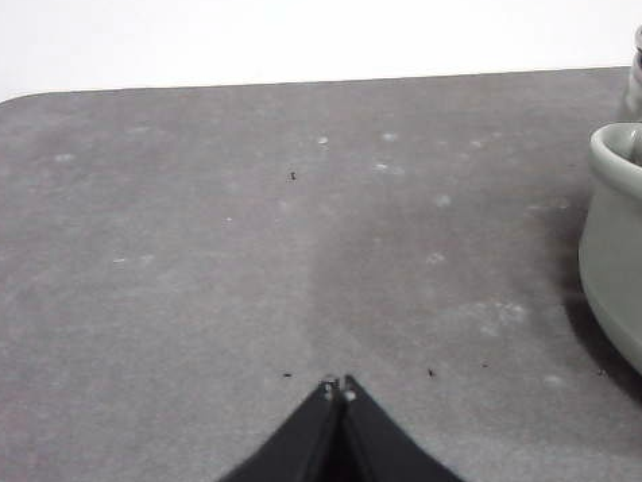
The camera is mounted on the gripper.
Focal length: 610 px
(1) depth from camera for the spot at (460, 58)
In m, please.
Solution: 0.765
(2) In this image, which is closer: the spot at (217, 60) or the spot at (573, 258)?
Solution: spot at (573, 258)
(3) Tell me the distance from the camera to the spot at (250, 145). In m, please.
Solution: 0.582
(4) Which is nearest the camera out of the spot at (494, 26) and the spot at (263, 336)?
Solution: spot at (263, 336)
